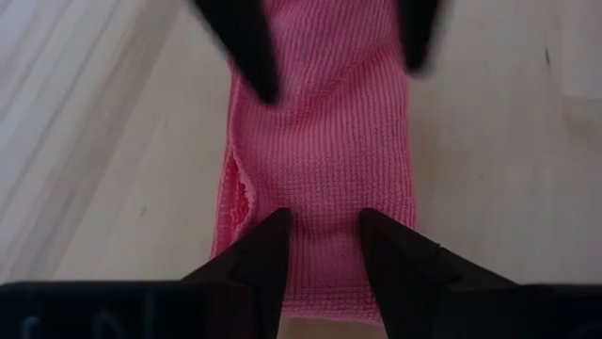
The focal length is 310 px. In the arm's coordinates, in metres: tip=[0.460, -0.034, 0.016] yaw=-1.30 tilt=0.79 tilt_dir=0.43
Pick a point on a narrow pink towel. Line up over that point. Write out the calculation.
Narrow pink towel: pixel (324, 160)
Where the gripper would land: (332, 229)
Offset right in the picture ≈ -0.001 m
Offset up in the picture ≈ 0.025 m
Picture right, in the arm's axes = (cos(yaw), sin(yaw)) = (cos(-1.30), sin(-1.30)) = (0.267, -0.964)
Picture up, in the arm's axes = (-sin(yaw), cos(yaw)) = (0.964, 0.267)
Move = offset right × picture right + offset up × picture up = -0.001 × (0.267, -0.964) + 0.025 × (0.964, 0.267) = (0.024, 0.008) m
Target = tip + move = (0.460, -0.034) + (0.024, 0.008) = (0.484, -0.026) m
Distance to move = √(0.024² + 0.008²) = 0.025 m
Already lined up (within 0.02 m)? 0.025 ≥ 0.02, so no
